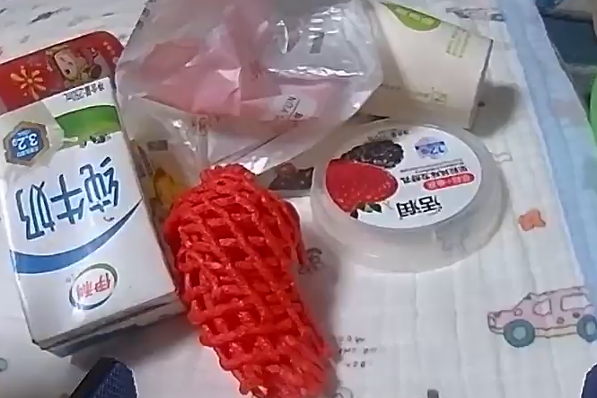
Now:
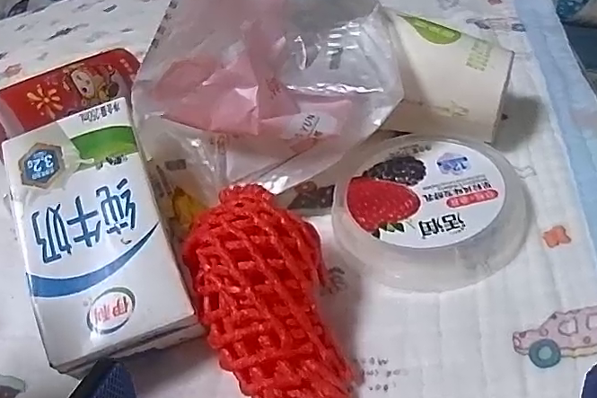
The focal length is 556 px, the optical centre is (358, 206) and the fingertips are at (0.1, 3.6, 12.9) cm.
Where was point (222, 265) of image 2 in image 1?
[203, 242]
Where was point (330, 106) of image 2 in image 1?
[311, 89]
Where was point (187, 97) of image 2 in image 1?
[170, 78]
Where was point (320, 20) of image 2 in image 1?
[303, 5]
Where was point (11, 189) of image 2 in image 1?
out of view
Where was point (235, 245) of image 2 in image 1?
[216, 223]
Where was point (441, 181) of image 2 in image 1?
[418, 164]
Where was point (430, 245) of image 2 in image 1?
[407, 226]
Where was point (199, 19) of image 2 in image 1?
[183, 2]
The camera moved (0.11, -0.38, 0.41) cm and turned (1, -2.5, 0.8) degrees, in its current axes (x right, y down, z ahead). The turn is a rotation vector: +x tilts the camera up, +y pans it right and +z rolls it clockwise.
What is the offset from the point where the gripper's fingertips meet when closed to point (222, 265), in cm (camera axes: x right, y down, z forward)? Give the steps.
In image 1: (203, 242)
Lens distortion: small
With the camera's turn undone = (203, 242) rotated by (-1, 2.5, -0.8) degrees = (229, 253)
Disparity in y = 253 − 265 = -12 px
Pixels from centre = 253 − 206 = 47 px
Depth = (focal length × move down − pixels from centre × move ahead) / disparity = (556 × (-0.38) − 47 × 0.41) / (-12) = (-211.28 − 19.27) / (-12) = -230.55 / (-12) = 19.2 cm
Right of the camera ≈ -4.9 cm
Down from the camera ≈ 2.1 cm
From the fingertips = (right, down, depth) − fingertips = (-4.9, 2.1, 19.2) − (0.1, 3.6, 12.9) = (-5.0, -1.5, 6.3) cm
Would the fingertips close on that exact spot? no
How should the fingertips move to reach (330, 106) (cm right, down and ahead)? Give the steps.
In image 1: (311, 89)
Lens distortion: small
With the camera's turn undone = (311, 89) rotated by (-1, 2.5, -0.8) degrees = (334, 100)
Disparity in y = 100 − 106 = -6 px, too small to triangulate
Depth ≈ 24.6 cm
Right of the camera = (x − centre x) × depth / focal length = (330 − 358) × 24.6 / 556 = -1.2 cm
Down from the camera = (y − centre y) × depth / focal length = (106 − 206) × 24.6 / 556 = -4.4 cm
From the fingertips = (right, down, depth) − fingertips = (-1.2, -4.4, 24.6) − (0.1, 3.6, 12.9) = (-1.3, -8.0, 11.7) cm
Would the fingertips close on that exact spot? no
